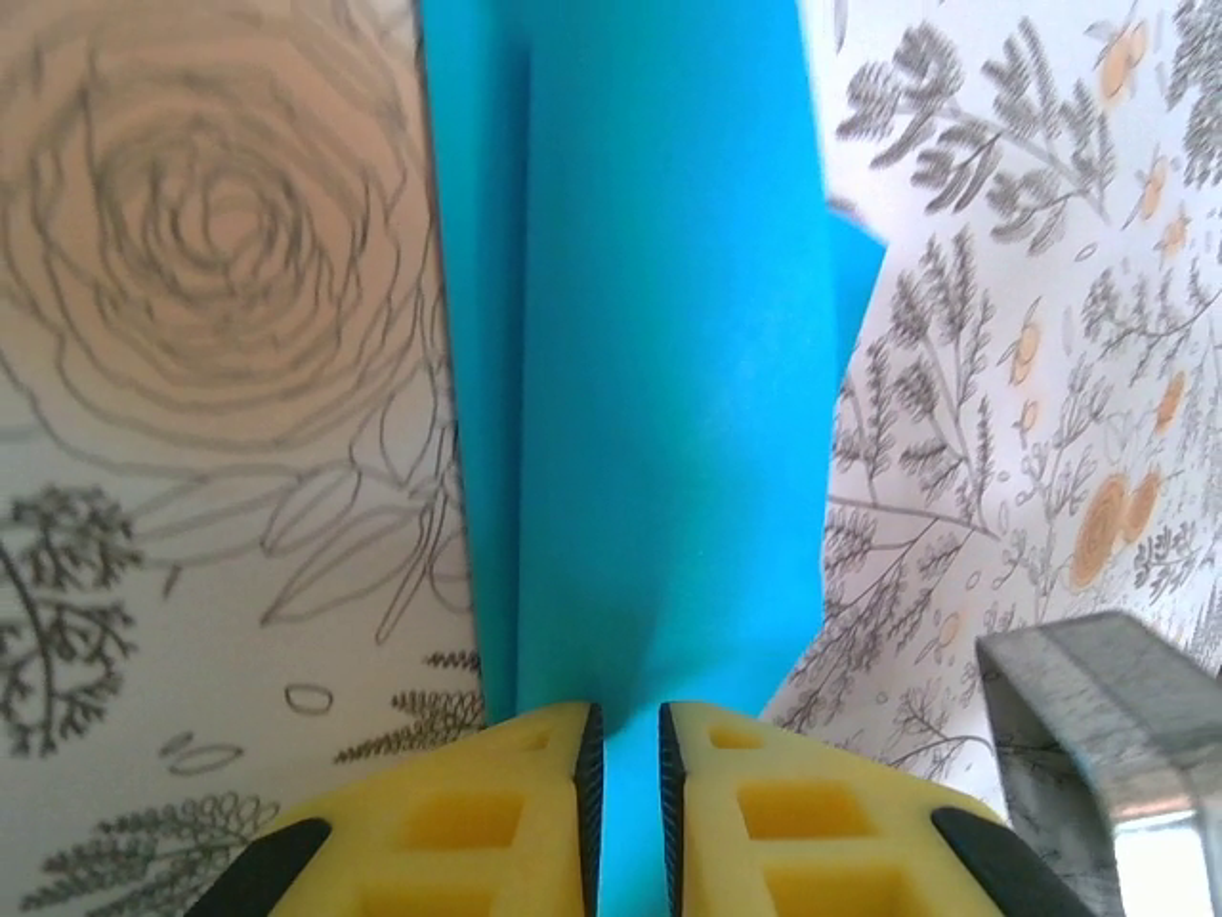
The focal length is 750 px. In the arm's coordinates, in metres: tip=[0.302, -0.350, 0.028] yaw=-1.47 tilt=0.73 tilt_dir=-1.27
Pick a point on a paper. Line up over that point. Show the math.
Paper: at (652, 381)
Spot straight below the gripper: (602, 710)
Offset right in the image ≈ 0.008 m
Offset up in the image ≈ 0.043 m
Image right, in the arm's axes = (cos(yaw), sin(yaw)) = (cos(-1.47), sin(-1.47)) = (0.101, -0.995)
Image up, in the arm's axes = (-sin(yaw), cos(yaw)) = (0.995, 0.101)
Move = offset right × image right + offset up × image up = 0.008 × (0.101, -0.995) + 0.043 × (0.995, 0.101) = (0.044, -0.004) m
Goal = tip + move = (0.302, -0.350) + (0.044, -0.004) = (0.346, -0.354) m
Length of the move = √(0.044² + (-0.004)²) = 0.044 m
Lined up before moving (within 0.02 m)? 0.044 ≥ 0.02, so no
